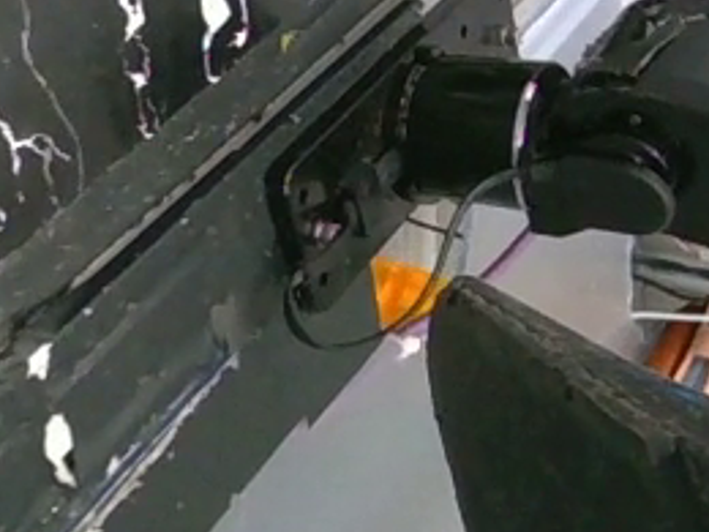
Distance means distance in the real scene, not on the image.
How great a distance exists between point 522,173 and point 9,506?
0.231 meters

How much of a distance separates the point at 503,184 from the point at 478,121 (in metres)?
0.027

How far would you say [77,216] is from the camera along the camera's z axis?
36.9 centimetres

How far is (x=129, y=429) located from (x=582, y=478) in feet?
1.046

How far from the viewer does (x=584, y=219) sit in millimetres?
467

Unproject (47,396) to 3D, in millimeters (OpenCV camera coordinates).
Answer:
(-99, 42, 373)

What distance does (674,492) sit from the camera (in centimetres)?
9.4

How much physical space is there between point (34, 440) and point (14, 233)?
7.1cm

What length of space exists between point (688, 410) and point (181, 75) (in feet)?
1.034

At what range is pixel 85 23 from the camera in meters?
0.354

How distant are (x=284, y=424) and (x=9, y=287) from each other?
17.0cm

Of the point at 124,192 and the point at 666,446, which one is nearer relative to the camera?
the point at 666,446

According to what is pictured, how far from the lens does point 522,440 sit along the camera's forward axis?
0.407 feet

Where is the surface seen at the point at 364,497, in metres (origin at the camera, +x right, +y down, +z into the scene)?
(0.001, 0.105, 0.561)

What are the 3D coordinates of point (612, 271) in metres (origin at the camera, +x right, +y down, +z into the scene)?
(0.155, 0.001, 0.786)

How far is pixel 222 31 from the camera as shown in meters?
0.414

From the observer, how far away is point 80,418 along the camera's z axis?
389mm

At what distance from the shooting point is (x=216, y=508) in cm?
45.9

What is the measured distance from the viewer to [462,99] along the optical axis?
1.621ft
